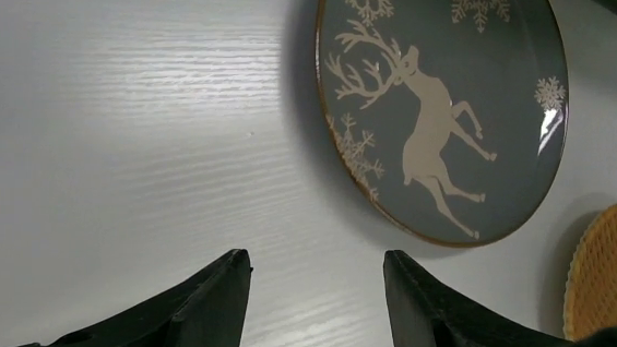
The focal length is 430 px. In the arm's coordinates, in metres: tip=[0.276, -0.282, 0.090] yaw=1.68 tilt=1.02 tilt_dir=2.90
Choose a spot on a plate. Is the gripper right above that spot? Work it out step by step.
Plate: at (441, 63)
Going straight down, the gripper lands at: (246, 249)
Offset right in the image ≈ 0.125 m
Offset up in the image ≈ 0.115 m
Image right, in the arm's axes = (cos(yaw), sin(yaw)) = (cos(1.68), sin(1.68)) = (-0.109, 0.994)
Image up, in the arm's axes = (-sin(yaw), cos(yaw)) = (-0.994, -0.109)
Move = offset right · image right + offset up · image up = 0.125 · (-0.109, 0.994) + 0.115 · (-0.994, -0.109) = (-0.128, 0.112) m
New position = tip + move = (0.276, -0.282) + (-0.128, 0.112) = (0.148, -0.170) m
Distance to move = √((-0.128)² + 0.112²) = 0.170 m
Lined up (within 0.02 m)? 0.170 ≥ 0.02, so no
